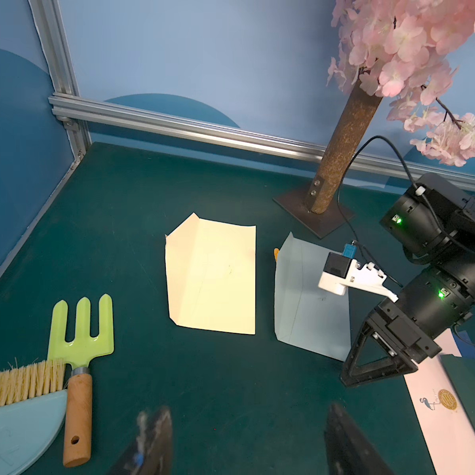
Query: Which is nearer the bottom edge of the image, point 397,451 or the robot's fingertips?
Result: point 397,451
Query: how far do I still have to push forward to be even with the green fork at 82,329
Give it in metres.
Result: 0.20 m
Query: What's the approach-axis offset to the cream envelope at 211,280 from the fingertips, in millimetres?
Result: 296 mm
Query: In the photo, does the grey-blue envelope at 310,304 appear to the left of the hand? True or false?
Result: false
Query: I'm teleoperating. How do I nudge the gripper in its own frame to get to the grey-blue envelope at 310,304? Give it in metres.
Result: 0.10 m right; 0.16 m down; 0.28 m forward
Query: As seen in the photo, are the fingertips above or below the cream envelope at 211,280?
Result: below
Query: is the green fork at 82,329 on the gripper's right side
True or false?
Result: false
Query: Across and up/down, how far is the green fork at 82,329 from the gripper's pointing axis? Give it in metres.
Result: 0.21 m left; 0.14 m down
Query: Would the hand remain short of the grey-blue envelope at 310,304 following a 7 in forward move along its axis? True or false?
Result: true
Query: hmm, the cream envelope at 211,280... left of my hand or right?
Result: left
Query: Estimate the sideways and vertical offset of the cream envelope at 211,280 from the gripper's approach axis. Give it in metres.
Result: 0.06 m left; 0.13 m down
